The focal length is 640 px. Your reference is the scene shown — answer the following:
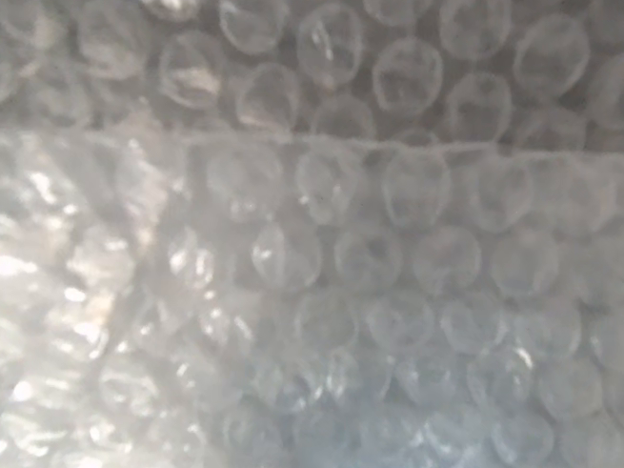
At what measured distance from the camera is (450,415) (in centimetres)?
9.9

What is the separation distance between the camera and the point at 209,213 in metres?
0.091

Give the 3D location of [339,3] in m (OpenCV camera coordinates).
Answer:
(0.004, -0.026, 0.078)

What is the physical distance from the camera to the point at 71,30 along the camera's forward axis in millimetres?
84

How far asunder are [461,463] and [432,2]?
67mm

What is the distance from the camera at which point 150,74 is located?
0.277 feet

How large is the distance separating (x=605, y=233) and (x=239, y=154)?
0.051 meters

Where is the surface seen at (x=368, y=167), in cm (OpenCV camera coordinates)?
(0.8, -0.8, 8.5)

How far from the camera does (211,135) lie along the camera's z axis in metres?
0.086

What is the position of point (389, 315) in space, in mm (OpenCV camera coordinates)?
(12, 11, 93)

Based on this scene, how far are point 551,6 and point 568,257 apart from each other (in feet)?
0.105

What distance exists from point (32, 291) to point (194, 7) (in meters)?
0.046

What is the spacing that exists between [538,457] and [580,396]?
0.041 feet

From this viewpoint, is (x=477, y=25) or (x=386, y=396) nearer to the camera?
(x=477, y=25)

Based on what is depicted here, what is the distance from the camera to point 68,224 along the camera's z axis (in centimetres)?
9.4

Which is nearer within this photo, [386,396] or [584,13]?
[584,13]

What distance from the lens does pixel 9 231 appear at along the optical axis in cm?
9.6

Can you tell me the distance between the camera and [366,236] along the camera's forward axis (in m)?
0.089

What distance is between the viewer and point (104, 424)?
4.23 inches
